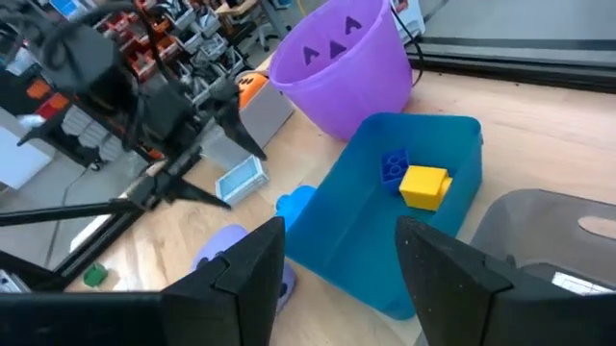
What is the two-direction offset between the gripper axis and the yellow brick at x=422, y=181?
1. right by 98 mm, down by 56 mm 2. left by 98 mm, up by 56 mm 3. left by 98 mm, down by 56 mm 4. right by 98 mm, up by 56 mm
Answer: 1
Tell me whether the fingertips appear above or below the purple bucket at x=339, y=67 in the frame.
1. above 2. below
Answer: 2
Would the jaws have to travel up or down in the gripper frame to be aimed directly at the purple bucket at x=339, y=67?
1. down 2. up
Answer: 2
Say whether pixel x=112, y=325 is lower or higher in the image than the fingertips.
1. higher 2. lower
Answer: 2
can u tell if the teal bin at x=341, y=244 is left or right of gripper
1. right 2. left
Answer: 1
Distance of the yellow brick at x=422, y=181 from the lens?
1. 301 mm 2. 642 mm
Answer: 1
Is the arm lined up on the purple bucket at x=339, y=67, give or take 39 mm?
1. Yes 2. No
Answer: 2
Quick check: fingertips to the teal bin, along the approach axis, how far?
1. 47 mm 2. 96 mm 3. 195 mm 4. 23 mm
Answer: 3
